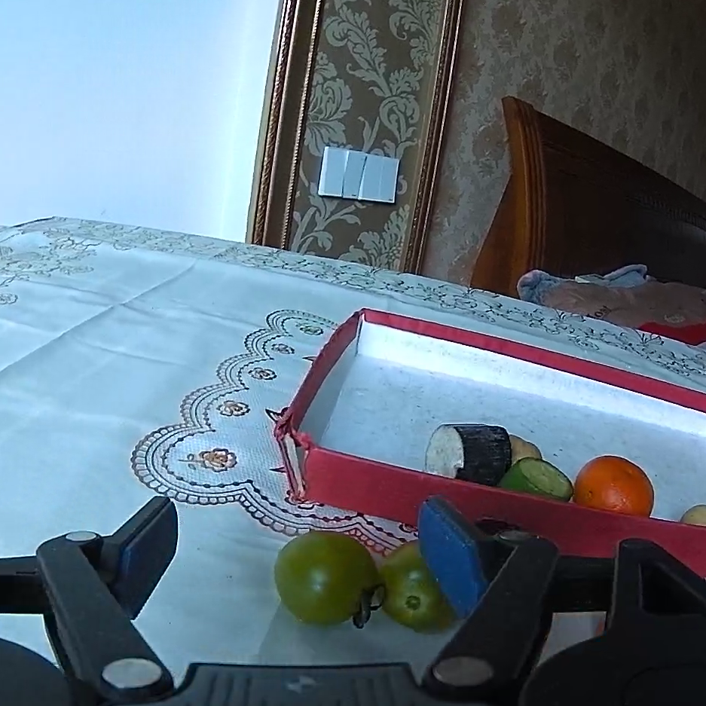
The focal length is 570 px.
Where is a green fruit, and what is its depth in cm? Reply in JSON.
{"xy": [328, 579], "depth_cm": 17.3}
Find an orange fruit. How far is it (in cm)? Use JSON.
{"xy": [616, 484], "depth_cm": 23.2}
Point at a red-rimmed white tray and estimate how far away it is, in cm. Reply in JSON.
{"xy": [386, 378], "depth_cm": 37.9}
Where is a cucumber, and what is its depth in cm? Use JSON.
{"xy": [537, 477], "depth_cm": 23.4}
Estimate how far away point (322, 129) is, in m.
0.927
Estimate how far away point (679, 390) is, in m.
0.366
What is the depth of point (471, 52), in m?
1.077
